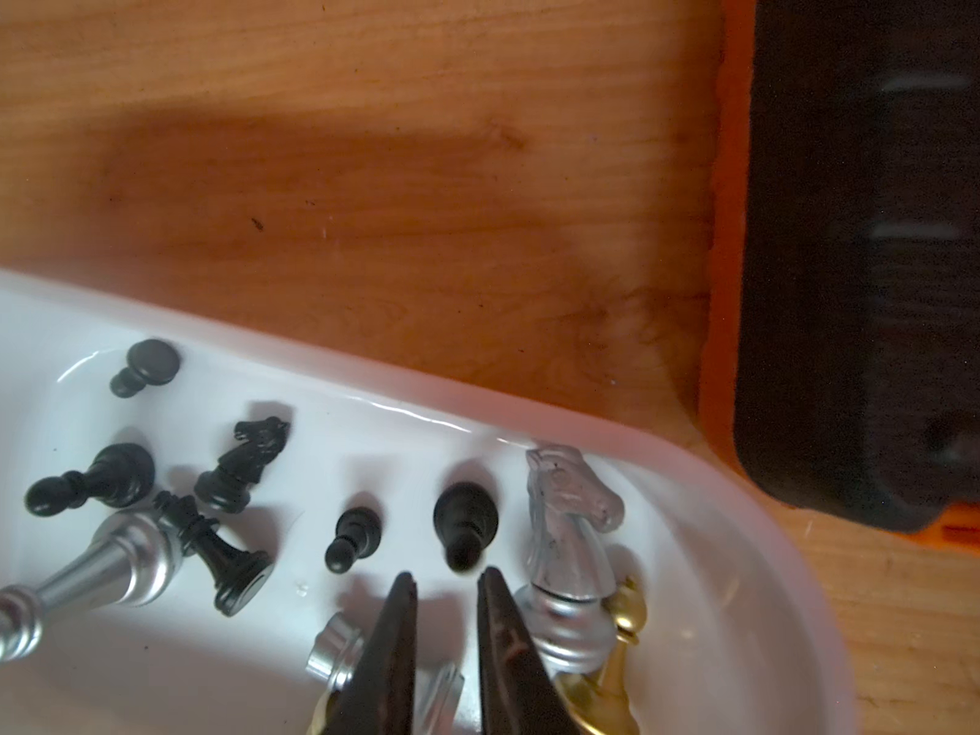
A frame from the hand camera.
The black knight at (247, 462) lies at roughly 13.8 cm from the camera.
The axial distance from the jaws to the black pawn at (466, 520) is 2.9 cm.
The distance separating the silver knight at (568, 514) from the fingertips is 4.1 cm.
